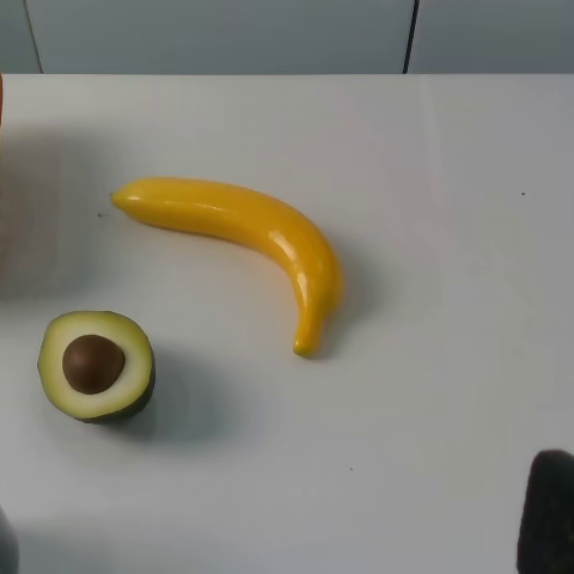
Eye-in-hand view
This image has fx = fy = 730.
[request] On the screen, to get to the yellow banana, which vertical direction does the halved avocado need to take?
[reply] Up
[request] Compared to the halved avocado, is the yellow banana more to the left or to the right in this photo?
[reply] Right
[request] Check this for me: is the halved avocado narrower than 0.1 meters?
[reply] Yep
